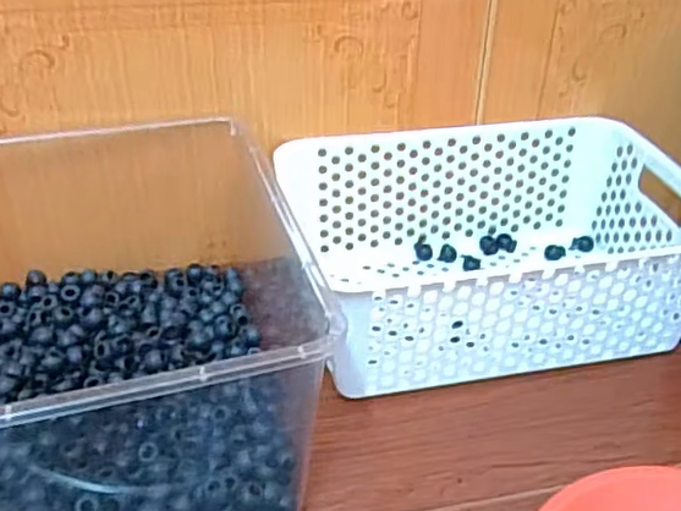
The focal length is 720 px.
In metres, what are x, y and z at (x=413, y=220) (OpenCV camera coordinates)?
(0.066, -0.031, 0.649)

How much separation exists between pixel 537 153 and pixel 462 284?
23.7cm

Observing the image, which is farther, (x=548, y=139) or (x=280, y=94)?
(x=548, y=139)

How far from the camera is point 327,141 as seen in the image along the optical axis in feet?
1.97

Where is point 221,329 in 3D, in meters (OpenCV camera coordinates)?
(-0.086, 0.053, 0.527)

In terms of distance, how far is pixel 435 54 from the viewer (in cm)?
57.8

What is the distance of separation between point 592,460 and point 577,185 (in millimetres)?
275

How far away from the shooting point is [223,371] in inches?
12.69

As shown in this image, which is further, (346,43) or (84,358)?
(346,43)

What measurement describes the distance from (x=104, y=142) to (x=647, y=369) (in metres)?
0.45

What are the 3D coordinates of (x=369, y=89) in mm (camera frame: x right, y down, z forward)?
(24, -134, 586)

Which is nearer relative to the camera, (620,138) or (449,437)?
(449,437)

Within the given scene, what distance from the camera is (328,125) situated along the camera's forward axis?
0.60 meters

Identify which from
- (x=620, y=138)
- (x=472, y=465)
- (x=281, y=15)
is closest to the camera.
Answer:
(x=472, y=465)

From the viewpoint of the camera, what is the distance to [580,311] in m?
0.50

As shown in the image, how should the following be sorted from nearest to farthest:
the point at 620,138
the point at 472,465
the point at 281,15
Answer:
the point at 472,465 < the point at 281,15 < the point at 620,138

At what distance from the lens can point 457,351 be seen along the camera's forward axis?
1.649ft

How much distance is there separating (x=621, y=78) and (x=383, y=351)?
1.128ft

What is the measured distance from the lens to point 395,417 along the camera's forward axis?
19.69 inches

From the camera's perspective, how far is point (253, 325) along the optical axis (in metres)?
0.53

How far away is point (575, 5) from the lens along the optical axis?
57.7 cm

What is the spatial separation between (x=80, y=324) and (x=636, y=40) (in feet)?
1.66

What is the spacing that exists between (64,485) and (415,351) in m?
0.23
